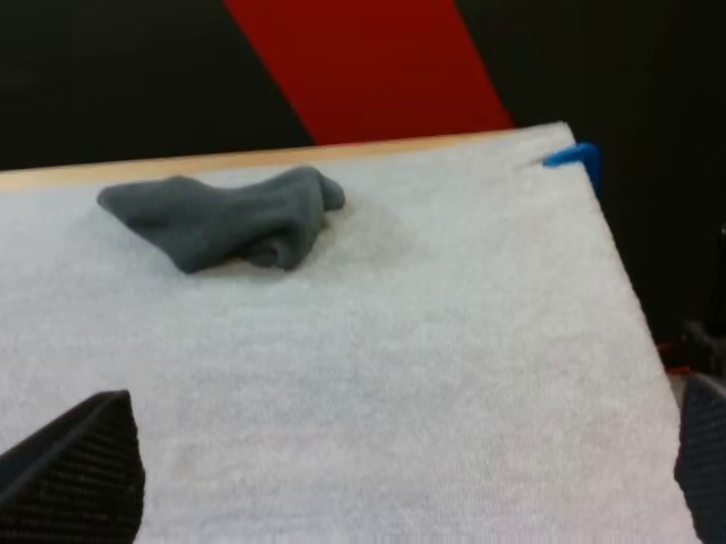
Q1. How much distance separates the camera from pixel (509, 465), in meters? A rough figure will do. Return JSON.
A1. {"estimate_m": 0.41}

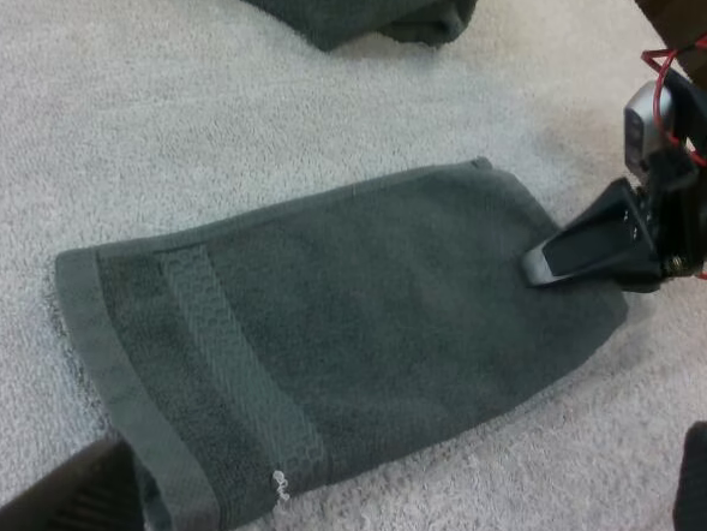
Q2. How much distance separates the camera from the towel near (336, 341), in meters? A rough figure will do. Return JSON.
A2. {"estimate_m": 0.37}

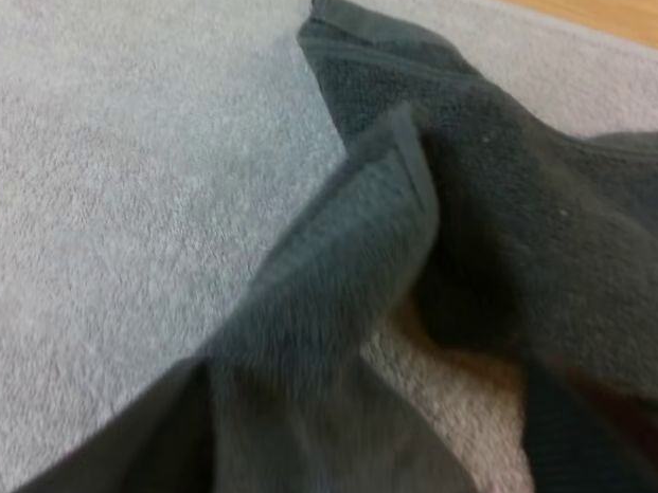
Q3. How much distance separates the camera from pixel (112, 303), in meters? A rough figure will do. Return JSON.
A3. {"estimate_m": 0.30}

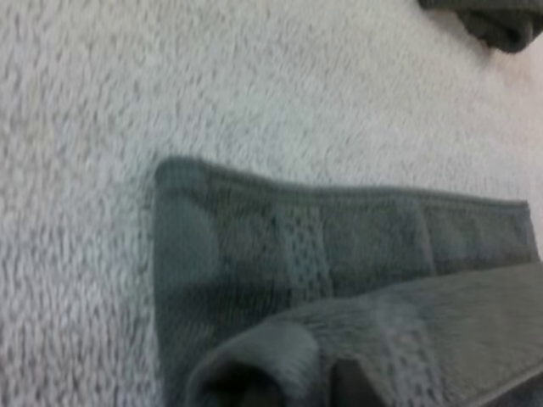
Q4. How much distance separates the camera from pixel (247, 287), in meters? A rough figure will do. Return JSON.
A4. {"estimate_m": 0.13}

